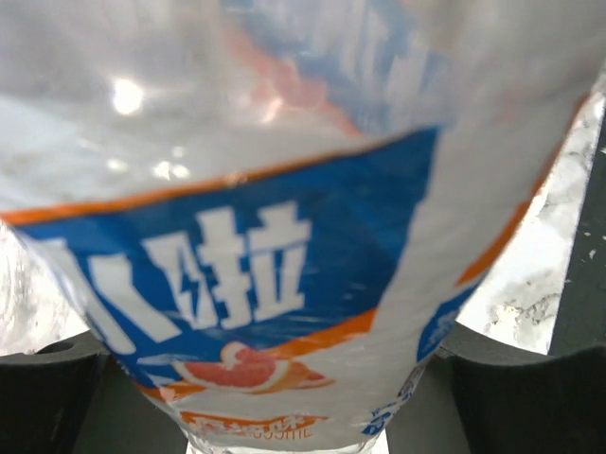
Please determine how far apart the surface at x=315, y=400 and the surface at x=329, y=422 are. My estimate is 1.1 centimetres.
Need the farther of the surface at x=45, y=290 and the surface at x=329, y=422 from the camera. The farther one is the surface at x=45, y=290.
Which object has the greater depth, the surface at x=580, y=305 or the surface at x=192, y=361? My answer is the surface at x=580, y=305.
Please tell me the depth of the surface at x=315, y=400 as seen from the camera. Approximately 6.9 centimetres.
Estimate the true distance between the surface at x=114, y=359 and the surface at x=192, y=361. About 2.3 centimetres apart.
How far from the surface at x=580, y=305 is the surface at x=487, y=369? Close to 20.7 centimetres.
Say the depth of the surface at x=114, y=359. The camera is 7.2 centimetres from the surface at x=114, y=359.
